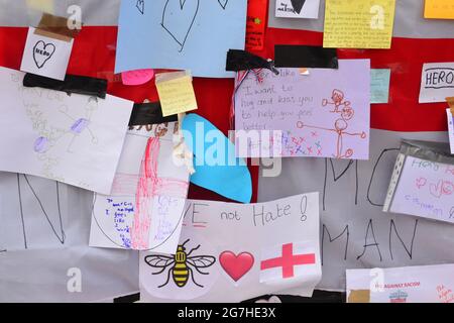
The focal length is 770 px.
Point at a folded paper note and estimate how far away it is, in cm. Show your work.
Location: (237, 251)
Endpoints: (140, 278), (318, 231)
Span in the image = sqrt((318 - 140)**2 + (278 - 231)**2) = 184 px
Physical span ~ 40.8 cm
Depth = focal length * physical span / span in the image = 770 * 40.8 / 184 = 170.7 cm
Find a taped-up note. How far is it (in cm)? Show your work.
Location: (49, 47)
Endpoints: (38, 74), (62, 17)
Span in the image = sqrt((62 - 38)**2 + (74 - 17)**2) = 62 px
Physical span ~ 13.0 cm
Depth = focal length * physical span / span in the image = 770 * 13.0 / 62 = 161.5 cm
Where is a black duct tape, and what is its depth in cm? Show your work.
Location: (69, 85)
Endpoints: (23, 80), (106, 88)
Span in the image = sqrt((106 - 23)**2 + (88 - 80)**2) = 83 px
Physical span ~ 17.9 cm
Depth = focal length * physical span / span in the image = 770 * 17.9 / 83 = 166.1 cm
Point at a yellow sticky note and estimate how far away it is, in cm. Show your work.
Location: (176, 93)
Endpoints: (167, 73), (183, 112)
Span in the image = sqrt((183 - 167)**2 + (112 - 73)**2) = 42 px
Physical span ~ 9.0 cm
Depth = focal length * physical span / span in the image = 770 * 9.0 / 42 = 165.0 cm
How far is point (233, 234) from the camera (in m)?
1.704
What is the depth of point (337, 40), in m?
1.620
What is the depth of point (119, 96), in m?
1.659
